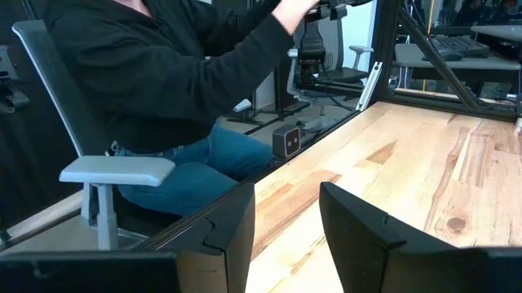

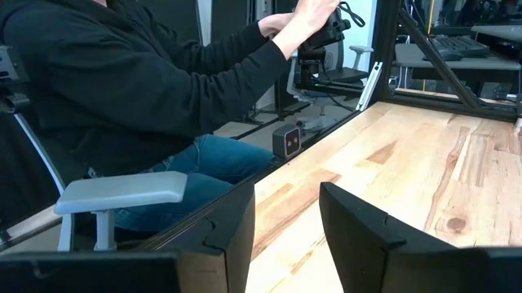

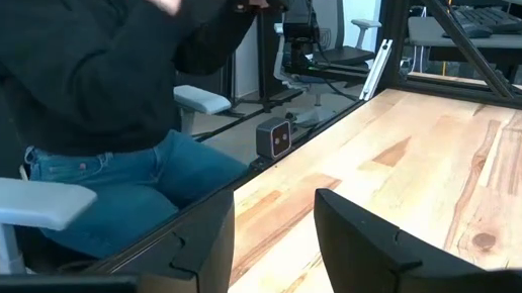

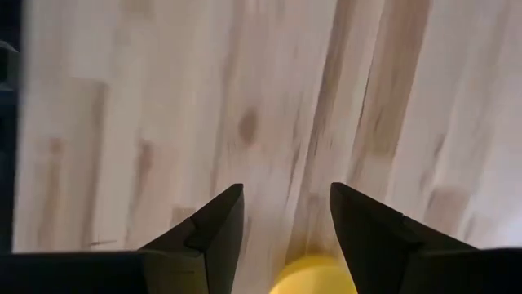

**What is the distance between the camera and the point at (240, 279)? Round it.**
29 cm

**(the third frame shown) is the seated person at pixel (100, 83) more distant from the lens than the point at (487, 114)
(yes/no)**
No

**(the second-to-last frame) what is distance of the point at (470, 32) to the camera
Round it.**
99 cm

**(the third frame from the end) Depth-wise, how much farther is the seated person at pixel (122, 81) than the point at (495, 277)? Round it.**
37 cm

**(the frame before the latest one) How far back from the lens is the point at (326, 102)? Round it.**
250 cm

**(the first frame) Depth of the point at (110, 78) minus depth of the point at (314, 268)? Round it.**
18 cm

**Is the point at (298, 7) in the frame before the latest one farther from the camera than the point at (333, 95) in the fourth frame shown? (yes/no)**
Yes

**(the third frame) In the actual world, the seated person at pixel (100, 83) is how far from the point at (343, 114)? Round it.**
42 cm

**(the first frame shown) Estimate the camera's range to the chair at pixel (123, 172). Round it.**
44 cm

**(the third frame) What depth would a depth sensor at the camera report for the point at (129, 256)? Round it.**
30 cm

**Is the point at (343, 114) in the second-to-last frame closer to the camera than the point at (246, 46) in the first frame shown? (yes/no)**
No

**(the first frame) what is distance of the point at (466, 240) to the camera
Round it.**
29 cm

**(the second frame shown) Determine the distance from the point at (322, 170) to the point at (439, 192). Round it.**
17 cm

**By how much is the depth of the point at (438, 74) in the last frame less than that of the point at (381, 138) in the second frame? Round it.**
28 cm

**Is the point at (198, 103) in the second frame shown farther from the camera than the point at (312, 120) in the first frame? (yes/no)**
No

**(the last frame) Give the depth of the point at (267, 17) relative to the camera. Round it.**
26 cm

